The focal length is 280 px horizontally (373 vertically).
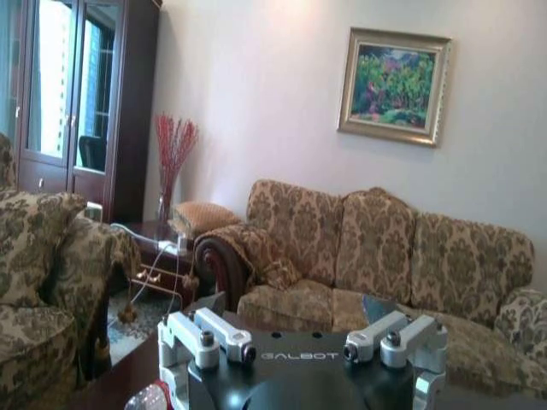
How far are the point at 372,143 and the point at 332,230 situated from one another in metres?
0.686

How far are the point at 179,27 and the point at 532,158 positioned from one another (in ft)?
10.048

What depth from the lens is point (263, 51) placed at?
245.3 centimetres

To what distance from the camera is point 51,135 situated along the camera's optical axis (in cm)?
244.6

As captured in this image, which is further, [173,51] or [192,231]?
[173,51]

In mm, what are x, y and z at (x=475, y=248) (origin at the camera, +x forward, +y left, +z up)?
(1873, -1350, -200)

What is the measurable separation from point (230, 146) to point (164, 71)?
0.869 meters

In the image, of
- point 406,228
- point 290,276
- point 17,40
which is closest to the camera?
point 290,276

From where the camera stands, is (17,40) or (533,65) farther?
(17,40)

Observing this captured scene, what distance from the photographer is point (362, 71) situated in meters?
2.287

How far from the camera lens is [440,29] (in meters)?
2.183

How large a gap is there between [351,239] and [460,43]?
1446 mm

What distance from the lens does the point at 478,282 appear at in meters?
1.840

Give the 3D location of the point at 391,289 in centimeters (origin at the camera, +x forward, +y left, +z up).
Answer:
(194.5, -80.8, -42.3)

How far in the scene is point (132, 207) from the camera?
2564 millimetres

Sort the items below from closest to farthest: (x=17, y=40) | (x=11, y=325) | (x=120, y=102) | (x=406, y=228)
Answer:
(x=11, y=325) → (x=406, y=228) → (x=120, y=102) → (x=17, y=40)

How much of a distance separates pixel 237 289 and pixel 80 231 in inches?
31.64

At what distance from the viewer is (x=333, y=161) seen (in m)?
2.367

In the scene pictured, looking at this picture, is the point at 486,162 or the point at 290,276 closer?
the point at 290,276

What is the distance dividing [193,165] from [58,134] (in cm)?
117.5

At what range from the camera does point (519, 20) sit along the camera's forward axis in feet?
6.821

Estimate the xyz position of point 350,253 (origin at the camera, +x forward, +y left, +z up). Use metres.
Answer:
(2.040, -0.544, -0.244)

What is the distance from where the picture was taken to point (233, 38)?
8.206ft
